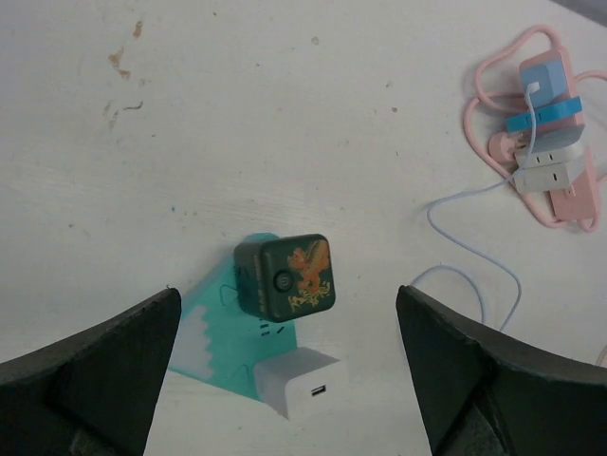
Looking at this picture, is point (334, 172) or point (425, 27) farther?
point (425, 27)

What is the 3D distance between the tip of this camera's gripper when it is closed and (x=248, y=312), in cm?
14.4

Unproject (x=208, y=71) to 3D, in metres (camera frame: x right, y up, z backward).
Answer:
(-0.091, 0.143, -0.330)

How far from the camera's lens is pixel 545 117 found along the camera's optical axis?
1.249 feet

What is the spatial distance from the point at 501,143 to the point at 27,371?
46.3 cm

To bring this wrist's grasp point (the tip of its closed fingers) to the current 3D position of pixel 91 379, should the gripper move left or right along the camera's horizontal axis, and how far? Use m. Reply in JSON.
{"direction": "left", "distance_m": 0.042}

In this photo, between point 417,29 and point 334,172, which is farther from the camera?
point 417,29

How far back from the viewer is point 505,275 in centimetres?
44.3

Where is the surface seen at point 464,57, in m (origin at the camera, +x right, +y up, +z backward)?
(0.182, 0.204, -0.432)

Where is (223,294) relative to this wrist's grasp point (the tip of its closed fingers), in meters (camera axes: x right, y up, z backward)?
(-0.058, -0.024, -0.137)

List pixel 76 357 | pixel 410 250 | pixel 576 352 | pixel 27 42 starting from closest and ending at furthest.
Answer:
pixel 76 357 → pixel 27 42 → pixel 410 250 → pixel 576 352

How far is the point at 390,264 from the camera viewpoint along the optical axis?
1.272 ft

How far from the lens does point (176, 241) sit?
1.035ft

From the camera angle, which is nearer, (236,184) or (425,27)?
(236,184)

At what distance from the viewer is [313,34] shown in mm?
366

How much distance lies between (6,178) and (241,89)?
199 mm

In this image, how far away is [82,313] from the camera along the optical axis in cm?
28.9

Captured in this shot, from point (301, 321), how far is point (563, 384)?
1.006ft

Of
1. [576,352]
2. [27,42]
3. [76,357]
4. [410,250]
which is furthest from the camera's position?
[576,352]

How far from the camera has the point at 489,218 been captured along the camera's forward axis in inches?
17.21

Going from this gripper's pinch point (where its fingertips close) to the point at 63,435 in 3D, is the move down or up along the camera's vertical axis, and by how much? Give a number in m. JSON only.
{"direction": "down", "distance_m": 0.017}

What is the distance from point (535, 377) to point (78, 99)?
347mm

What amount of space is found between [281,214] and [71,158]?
0.177 meters

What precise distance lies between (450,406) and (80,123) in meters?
0.324

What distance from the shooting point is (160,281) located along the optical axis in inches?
12.21

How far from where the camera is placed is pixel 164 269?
0.311 m

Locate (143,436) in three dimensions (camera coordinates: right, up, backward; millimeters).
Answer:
(-51, -63, -113)
